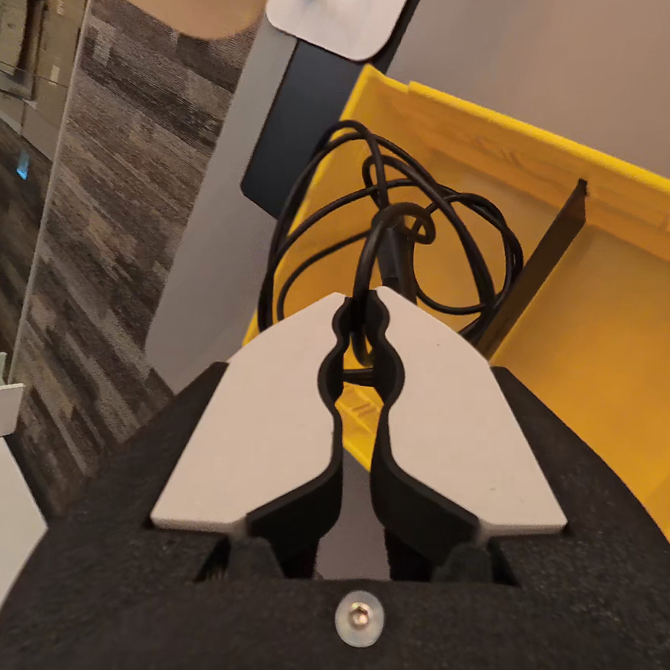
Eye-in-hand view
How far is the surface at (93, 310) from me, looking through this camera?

2.23 m from the camera.

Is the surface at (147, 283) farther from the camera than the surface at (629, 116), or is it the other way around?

That would be the surface at (147, 283).

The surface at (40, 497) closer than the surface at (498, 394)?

no

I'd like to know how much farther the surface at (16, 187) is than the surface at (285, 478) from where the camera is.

The gap is 2.68 m.

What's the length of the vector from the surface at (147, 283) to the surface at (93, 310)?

About 0.51 m.

